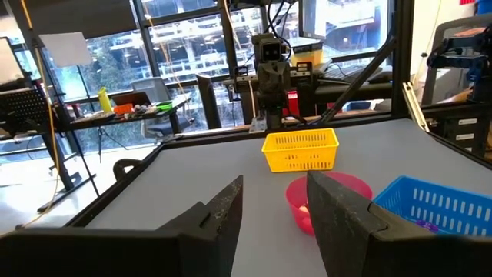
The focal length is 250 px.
[request] Would a small pan to the left move the blue basket at (x=455, y=208) closer to the edge of the picture?
(A) no
(B) yes
[reply] B
[request] If a grasp were aimed at the exact centre of this view, on which side of the gripper would the blue basket at (x=455, y=208) be, left or right?
(A) left
(B) right
[reply] B
